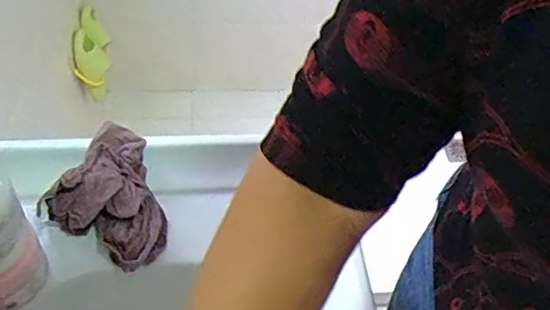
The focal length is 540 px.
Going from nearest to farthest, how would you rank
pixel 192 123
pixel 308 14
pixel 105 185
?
pixel 105 185 → pixel 192 123 → pixel 308 14

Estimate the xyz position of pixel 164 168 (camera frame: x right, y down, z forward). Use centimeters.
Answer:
(-12.5, 1.5, 60.9)

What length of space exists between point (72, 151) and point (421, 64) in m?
0.456

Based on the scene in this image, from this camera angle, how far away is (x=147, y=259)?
552mm

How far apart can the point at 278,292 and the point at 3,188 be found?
0.935 feet

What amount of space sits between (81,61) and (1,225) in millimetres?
1089

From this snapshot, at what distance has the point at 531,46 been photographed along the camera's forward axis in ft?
0.835

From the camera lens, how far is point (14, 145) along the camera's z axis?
58.7 cm

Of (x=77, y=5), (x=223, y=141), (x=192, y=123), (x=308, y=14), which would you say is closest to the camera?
(x=223, y=141)

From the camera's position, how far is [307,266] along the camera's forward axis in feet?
0.992

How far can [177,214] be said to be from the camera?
1.998 ft

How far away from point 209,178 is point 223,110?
1.227 m

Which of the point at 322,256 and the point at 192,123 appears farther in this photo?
the point at 192,123

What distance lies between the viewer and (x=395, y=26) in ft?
0.826

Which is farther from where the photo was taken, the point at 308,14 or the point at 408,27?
the point at 308,14

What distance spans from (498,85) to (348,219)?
0.105 meters

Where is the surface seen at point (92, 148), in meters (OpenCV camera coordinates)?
(-0.197, -0.007, 0.583)

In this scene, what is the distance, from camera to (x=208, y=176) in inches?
24.51

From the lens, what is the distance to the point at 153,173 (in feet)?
1.988

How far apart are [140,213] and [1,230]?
0.147 metres

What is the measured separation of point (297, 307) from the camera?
308mm

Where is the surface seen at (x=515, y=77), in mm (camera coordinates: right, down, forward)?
(116, -37, 261)
